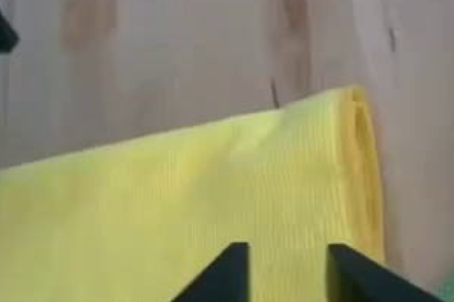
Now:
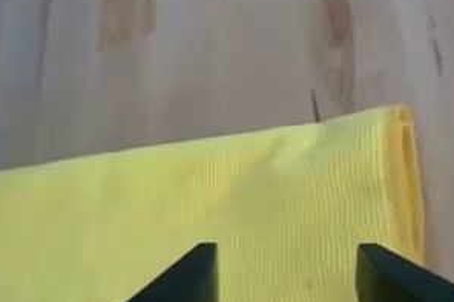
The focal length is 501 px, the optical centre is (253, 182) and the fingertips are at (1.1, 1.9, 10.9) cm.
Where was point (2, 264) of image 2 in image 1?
out of view
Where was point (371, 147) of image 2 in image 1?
[326, 131]
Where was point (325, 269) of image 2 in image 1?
[284, 255]
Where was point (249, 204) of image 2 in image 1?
[210, 195]
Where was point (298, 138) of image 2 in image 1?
[255, 126]
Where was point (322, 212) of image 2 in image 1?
[280, 198]
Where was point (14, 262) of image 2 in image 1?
out of view
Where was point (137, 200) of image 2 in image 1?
[105, 197]
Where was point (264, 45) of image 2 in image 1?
[223, 36]
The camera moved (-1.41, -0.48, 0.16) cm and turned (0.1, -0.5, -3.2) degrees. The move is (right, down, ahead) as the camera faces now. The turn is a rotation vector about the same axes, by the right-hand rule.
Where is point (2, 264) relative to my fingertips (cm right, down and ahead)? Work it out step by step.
Match in image 1: out of view, so can't triangulate
Depth ≈ 25.2 cm
Right of the camera = (x − centre x) × depth ÷ focal length = (2 − 253) × 25.2 ÷ 501 = -12.6 cm
Down from the camera = (y − centre y) × depth ÷ focal length = (264 − 182) × 25.2 ÷ 501 = 4.1 cm
From the fingertips = (right, down, depth) − fingertips = (-12.6, 4.1, 25.2) − (1.1, 1.9, 10.9) = (-13.7, 2.2, 14.3) cm
Between the fingers? no
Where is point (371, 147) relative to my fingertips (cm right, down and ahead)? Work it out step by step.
Match in image 1: (326, 131)
Lens distortion: small
Corrected for the turn = (326, 131) rotated by (-0.1, 0.5, 3.2) degrees = (333, 136)
Parallax in x = 333 − 371 = -38 px
Pixels from centre = 333 − 253 = 80 px
Depth = (focal length × move right − pixels from centre × move ahead) ÷ parallax = (501 × (-1.41) − 80 × 0.16) ÷ (-38) = (-706.41 − 12.8) ÷ (-38) = -719.21 ÷ (-38) = 18.9 cm
Right of the camera = (x − centre x) × depth ÷ focal length = (371 − 253) × 18.9 ÷ 501 = 4.5 cm
Down from the camera = (y − centre y) × depth ÷ focal length = (147 − 182) × 18.9 ÷ 501 = -1.3 cm
From the fingertips = (right, down, depth) − fingertips = (4.5, -1.3, 18.9) − (1.1, 1.9, 10.9) = (3.4, -3.2, 8.0) cm
Between the fingers? no
